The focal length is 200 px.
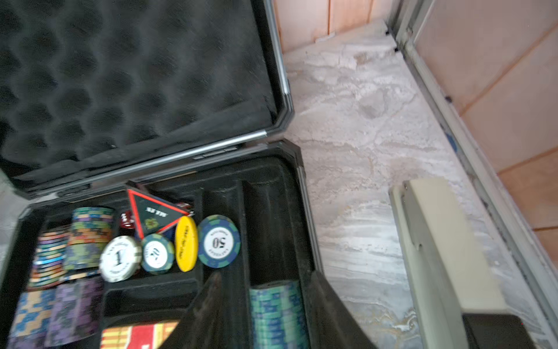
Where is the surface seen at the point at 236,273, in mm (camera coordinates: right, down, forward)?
(-28, 84, 173)

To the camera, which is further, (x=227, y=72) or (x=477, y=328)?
(x=227, y=72)

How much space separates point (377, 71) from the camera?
224 millimetres

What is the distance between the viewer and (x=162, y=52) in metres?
0.172

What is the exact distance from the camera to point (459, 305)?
111mm

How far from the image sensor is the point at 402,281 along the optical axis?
0.516 feet

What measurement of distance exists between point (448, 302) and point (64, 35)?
0.356 metres

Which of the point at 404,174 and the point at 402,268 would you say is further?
the point at 404,174

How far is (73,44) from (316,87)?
0.807ft

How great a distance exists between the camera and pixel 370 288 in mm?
161

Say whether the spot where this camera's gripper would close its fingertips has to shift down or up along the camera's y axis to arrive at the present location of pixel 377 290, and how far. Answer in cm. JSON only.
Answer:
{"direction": "down", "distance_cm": 3.9}

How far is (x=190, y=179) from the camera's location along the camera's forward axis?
0.192m

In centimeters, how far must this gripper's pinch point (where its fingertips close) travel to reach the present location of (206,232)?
10.3

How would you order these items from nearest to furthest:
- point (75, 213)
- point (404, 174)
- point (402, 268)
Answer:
1. point (402, 268)
2. point (404, 174)
3. point (75, 213)

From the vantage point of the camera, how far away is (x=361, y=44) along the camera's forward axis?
9.64 inches

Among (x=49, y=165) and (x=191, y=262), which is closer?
(x=191, y=262)

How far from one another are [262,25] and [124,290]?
267 millimetres

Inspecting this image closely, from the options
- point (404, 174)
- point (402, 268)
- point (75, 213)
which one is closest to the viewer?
point (402, 268)

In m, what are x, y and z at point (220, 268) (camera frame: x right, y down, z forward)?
(-0.044, 0.082, 0.178)

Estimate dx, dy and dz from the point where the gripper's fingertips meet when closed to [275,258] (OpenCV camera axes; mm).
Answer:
(7, 22, 80)

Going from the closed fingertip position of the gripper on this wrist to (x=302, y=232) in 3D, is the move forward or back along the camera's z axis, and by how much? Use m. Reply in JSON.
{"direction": "forward", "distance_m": 0.057}

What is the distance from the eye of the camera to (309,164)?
20.9 centimetres

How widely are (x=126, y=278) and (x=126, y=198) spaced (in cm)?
7.3

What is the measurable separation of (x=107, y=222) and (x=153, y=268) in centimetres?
7.2

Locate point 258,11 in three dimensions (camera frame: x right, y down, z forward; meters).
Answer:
(-0.007, -0.119, 0.155)

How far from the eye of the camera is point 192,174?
193 mm

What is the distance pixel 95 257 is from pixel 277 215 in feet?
0.611
